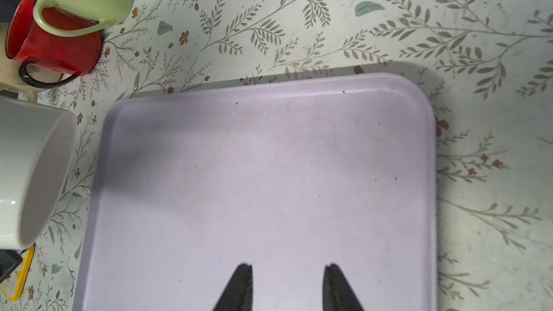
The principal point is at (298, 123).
If the gripper's fingertips are the origin and the axes are the camera's (x right, y down, z forward), what are the red mug's coordinates in meters?
(-0.310, -0.140, 0.291)
